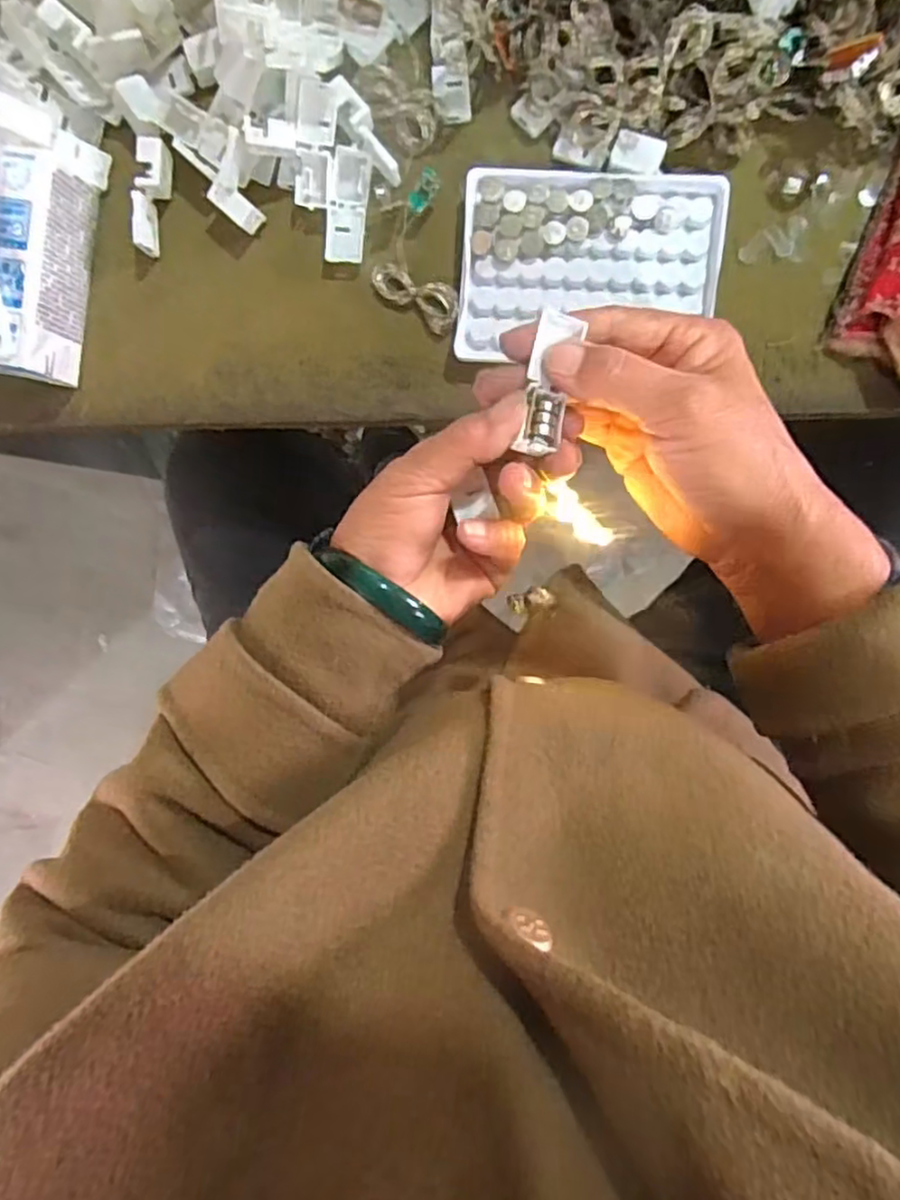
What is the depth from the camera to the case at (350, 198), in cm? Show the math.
Edge pixels: (351, 147), (343, 265)
Actual size across the line of sight ≈ 6.2 cm
Size in the image = sqrt((351 - 343)^2 + (265 - 147)^2) = 118 px
Focal length ≈ 660 px
Distance from the camera = focal length * actual size / size in the image = 660 * 6.2 / 118 = 34.7 cm
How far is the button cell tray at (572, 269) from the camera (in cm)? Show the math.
Edge pixels: (461, 266), (721, 266)
Actual size across the line of sight ≈ 13.2 cm
Size in the image = 721 - 461 = 260 px
Distance from the camera = focal length * actual size / size in the image = 660 * 13.2 / 260 = 33.5 cm
